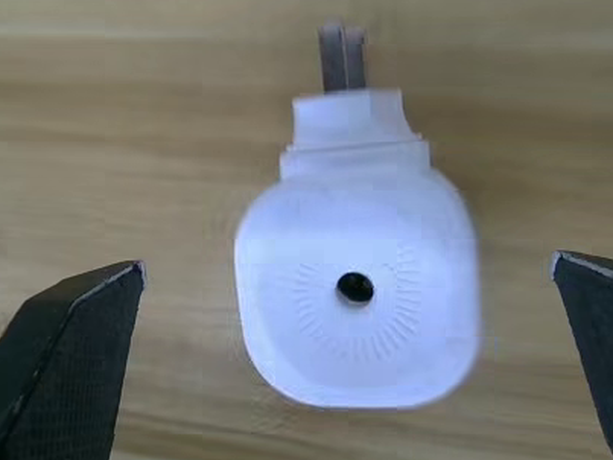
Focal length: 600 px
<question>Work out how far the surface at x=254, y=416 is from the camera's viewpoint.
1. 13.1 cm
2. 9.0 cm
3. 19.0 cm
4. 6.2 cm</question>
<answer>3</answer>
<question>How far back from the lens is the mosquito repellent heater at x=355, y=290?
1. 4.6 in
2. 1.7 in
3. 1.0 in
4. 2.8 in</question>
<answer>1</answer>
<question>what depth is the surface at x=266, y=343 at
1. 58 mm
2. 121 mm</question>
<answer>2</answer>
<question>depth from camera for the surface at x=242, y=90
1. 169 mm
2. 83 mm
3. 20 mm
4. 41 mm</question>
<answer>1</answer>
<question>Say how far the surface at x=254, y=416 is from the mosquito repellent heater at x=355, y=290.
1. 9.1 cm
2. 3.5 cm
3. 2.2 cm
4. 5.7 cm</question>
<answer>1</answer>
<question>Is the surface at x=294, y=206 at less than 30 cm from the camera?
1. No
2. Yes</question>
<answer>2</answer>
